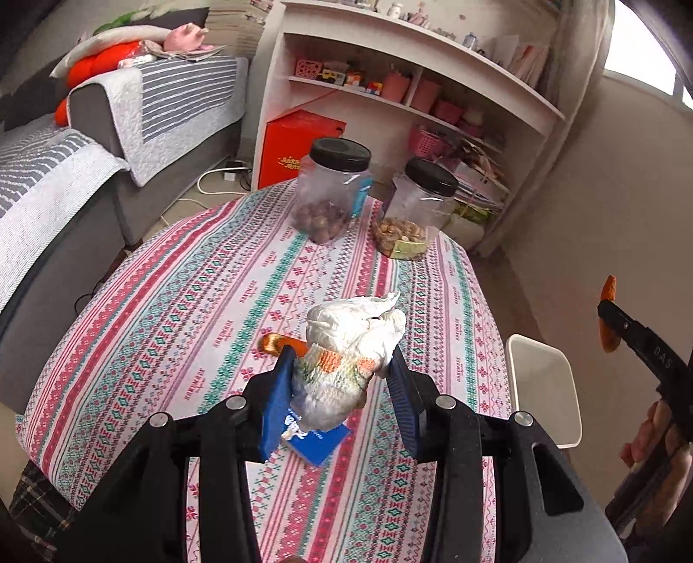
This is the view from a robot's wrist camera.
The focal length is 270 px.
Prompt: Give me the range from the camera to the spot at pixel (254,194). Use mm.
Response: 509

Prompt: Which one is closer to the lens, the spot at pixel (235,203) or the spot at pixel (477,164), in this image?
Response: spot at pixel (235,203)

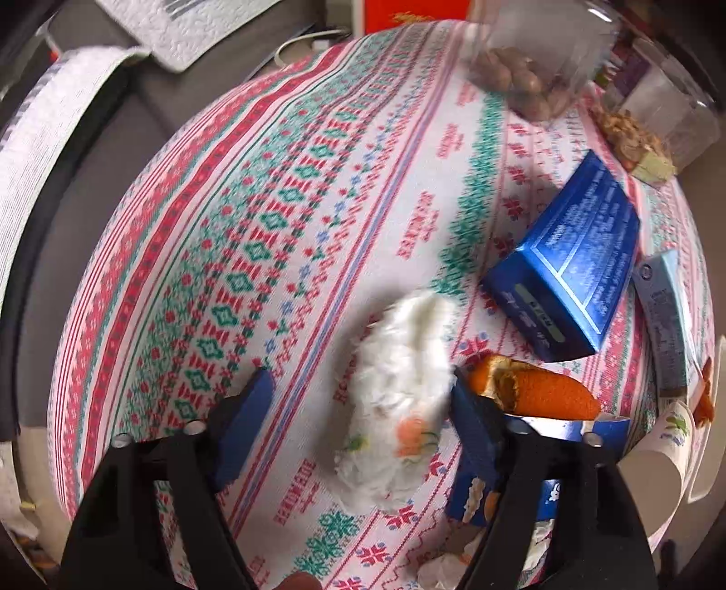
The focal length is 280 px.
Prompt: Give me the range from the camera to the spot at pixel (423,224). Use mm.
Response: 135

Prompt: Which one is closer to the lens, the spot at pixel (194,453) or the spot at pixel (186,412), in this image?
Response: spot at pixel (194,453)

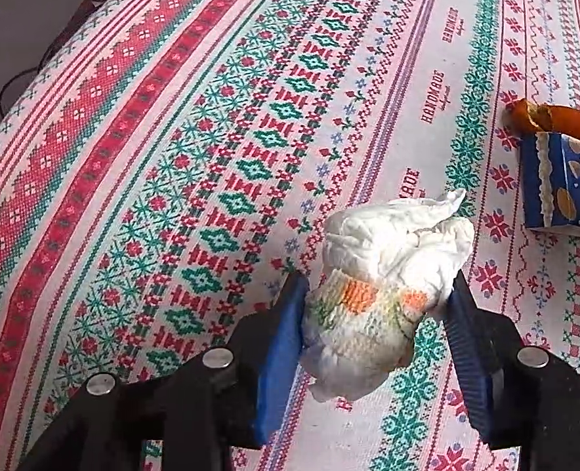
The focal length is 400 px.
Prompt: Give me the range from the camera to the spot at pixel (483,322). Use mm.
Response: 84

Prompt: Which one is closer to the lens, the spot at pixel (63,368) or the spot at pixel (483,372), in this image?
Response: spot at pixel (483,372)

